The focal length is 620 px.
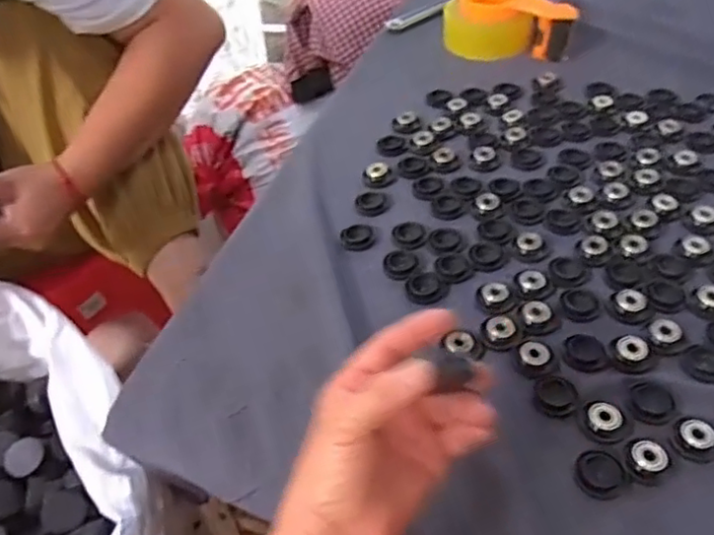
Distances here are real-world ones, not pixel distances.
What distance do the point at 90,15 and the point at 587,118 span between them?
1.724 feet

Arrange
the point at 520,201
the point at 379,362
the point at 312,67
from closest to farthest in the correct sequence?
1. the point at 379,362
2. the point at 520,201
3. the point at 312,67

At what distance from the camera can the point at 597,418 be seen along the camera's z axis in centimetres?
43.6

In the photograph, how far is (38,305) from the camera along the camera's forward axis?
1.864ft

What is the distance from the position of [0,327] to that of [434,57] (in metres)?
0.603

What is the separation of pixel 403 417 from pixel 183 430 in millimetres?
198

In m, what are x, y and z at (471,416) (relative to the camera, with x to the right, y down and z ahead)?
(0.060, 0.078, 0.324)

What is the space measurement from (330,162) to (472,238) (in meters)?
0.184

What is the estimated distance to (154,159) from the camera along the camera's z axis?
67.8cm

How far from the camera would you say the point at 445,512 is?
39.7 centimetres

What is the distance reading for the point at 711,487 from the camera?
402mm

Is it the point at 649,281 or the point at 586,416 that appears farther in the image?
the point at 649,281

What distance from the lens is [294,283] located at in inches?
21.31

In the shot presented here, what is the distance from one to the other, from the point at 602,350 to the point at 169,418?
0.336 m

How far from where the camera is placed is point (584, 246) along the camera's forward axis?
55.0cm

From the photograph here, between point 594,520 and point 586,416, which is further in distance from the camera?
point 586,416

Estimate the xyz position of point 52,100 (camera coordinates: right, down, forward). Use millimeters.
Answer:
(-302, -166, 621)

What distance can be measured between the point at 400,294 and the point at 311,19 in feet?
2.338

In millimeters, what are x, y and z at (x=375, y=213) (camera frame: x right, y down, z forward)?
(18, -53, 610)

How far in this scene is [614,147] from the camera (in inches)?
25.65

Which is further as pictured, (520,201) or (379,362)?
(520,201)

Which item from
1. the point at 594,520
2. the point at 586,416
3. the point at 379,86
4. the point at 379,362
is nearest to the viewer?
the point at 379,362

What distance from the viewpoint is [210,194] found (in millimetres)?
1128
